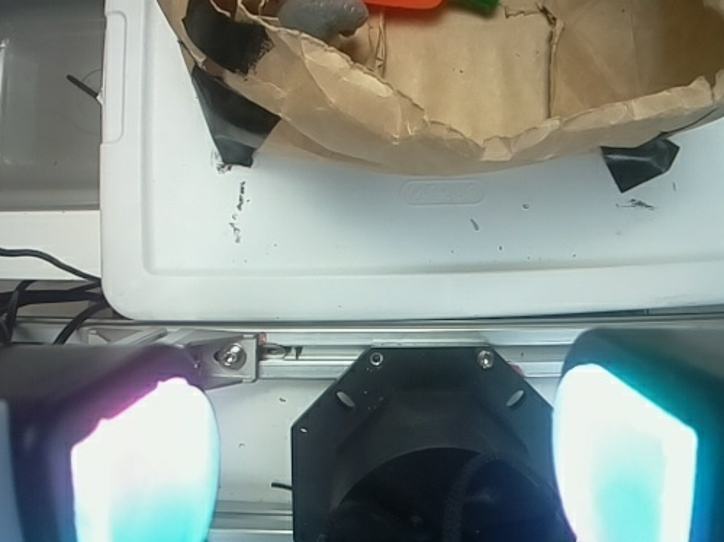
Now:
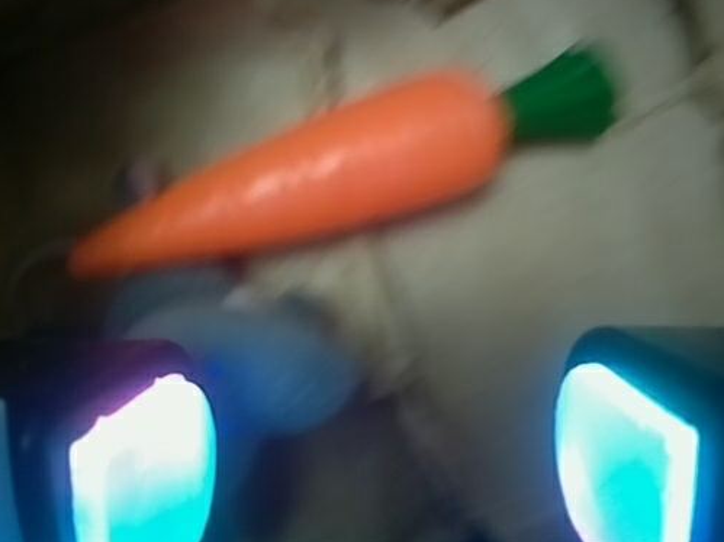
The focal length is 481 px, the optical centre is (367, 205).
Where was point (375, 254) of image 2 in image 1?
[384, 29]
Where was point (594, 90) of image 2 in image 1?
out of view
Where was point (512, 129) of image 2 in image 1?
out of view
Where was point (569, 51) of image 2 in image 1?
out of view
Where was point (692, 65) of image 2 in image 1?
out of view
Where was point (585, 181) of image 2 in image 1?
[482, 31]
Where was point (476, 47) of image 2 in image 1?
out of view
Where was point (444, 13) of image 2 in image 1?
out of view
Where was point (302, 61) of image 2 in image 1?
out of view
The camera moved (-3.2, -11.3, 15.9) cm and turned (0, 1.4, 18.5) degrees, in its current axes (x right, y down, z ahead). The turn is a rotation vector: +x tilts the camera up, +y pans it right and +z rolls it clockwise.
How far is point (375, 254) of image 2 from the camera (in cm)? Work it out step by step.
In image 1: (384, 29)
Lens distortion: small
With the camera's turn undone = (384, 29) rotated by (0, -1.4, -18.5) degrees = (316, 34)
Shift in y = 34 - 254 = -220 px
Pixels from centre = 34 - 205 = -171 px
Depth = (focal length * move down - pixels from centre * move ahead) / shift = (481 * (-11.3) - (-171) * 15.9) / (-220) = (-5435.3 - (-2718.9)) / (-220) = -2716.4 / (-220) = 12.3 cm
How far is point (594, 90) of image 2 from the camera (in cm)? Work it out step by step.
In image 1: out of view, so can't triangulate
Depth by eye ~ 11.2 cm
